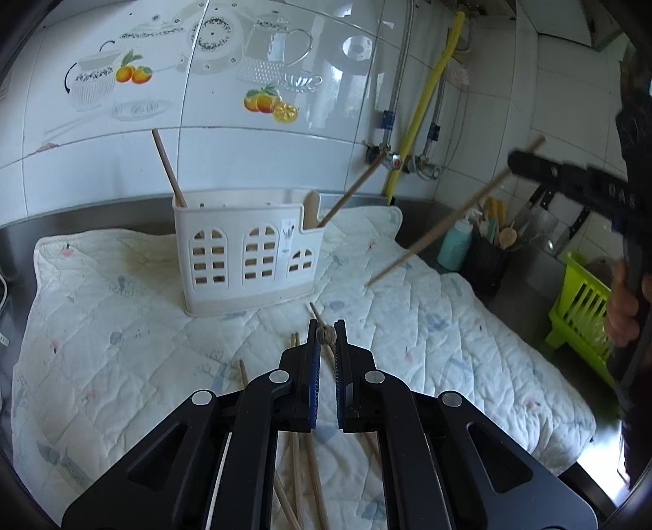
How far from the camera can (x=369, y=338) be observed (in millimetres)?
315

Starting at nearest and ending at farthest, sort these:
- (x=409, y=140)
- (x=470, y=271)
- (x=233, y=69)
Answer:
(x=233, y=69) < (x=409, y=140) < (x=470, y=271)

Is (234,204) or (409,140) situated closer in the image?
(234,204)

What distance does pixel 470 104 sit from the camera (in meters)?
0.507

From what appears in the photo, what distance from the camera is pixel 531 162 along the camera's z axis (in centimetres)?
12.4

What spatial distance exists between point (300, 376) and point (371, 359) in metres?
0.028

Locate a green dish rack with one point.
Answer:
[583, 302]

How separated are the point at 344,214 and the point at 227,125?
11.15 inches

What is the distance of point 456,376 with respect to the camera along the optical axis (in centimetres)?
27.1

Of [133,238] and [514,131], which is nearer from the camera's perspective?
[133,238]

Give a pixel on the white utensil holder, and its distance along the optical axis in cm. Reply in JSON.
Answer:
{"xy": [245, 261], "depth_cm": 28.4}

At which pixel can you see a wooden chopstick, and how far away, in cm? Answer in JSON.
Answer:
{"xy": [325, 336], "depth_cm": 11.9}

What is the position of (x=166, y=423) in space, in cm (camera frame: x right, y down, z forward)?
(-4.8, 4.7, 5.1)

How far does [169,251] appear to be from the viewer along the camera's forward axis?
342 millimetres

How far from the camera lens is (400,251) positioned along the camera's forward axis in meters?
0.584

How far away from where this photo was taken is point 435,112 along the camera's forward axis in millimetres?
476

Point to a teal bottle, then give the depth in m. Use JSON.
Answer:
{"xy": [454, 245], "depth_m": 0.549}

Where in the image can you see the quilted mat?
[102, 326]

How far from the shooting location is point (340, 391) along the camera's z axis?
0.077m

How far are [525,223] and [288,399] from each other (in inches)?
34.10

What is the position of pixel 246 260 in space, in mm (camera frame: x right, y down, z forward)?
(-96, -4, 284)

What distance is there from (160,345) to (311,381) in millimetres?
243
